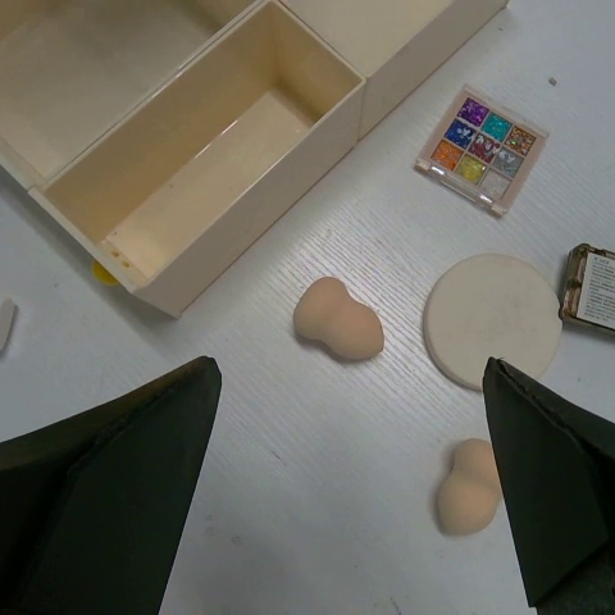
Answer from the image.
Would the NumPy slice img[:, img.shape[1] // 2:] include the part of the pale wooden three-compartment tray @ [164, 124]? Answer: No
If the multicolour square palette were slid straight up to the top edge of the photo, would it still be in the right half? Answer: Yes
